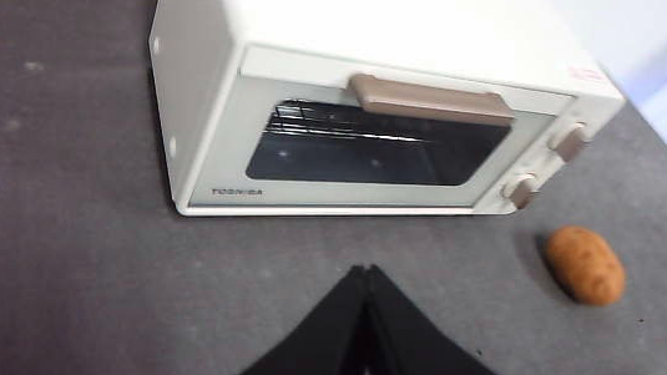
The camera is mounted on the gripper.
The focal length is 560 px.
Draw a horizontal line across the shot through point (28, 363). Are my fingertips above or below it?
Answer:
above
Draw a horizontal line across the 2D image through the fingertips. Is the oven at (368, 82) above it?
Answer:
yes
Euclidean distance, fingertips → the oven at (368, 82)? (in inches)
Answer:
10.2
